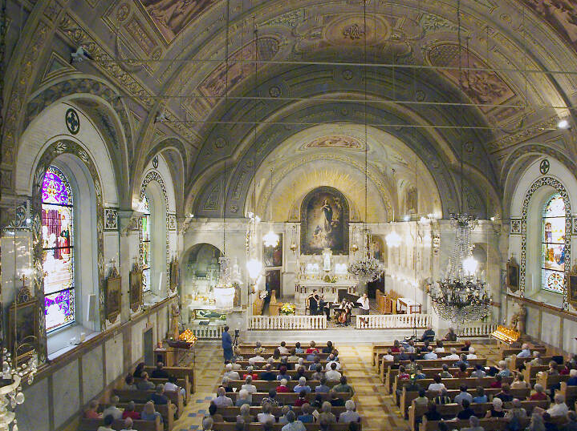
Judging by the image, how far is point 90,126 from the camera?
34.0 ft

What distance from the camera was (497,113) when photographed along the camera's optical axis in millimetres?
15757

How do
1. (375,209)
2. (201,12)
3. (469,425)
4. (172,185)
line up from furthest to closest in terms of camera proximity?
1. (375,209)
2. (172,185)
3. (201,12)
4. (469,425)

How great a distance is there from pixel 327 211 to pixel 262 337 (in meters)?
11.7

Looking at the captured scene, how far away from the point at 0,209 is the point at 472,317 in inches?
360

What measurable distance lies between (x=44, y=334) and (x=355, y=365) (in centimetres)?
1046

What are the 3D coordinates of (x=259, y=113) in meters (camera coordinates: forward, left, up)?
(17.41, 1.20, 4.28)

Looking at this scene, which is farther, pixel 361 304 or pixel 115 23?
pixel 361 304

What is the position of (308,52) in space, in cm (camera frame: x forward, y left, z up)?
(1580, -76, 621)

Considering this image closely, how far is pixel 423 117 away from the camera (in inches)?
680

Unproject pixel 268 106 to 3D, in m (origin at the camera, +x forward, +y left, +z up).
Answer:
(17.45, 0.84, 4.56)

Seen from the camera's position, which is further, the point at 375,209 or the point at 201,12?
the point at 375,209

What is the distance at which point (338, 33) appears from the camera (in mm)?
14459

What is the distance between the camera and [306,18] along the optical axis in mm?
13178

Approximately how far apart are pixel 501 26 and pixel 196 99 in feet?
32.2

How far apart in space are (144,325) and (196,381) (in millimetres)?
2477

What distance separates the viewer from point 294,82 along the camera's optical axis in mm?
17398

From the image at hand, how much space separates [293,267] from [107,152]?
17.5 m

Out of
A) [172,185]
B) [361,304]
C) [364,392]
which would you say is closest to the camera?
[364,392]

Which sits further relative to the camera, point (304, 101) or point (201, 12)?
point (304, 101)

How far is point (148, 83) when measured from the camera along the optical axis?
11290mm

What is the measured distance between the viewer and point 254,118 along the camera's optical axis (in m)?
17.4

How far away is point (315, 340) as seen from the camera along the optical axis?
17789 mm
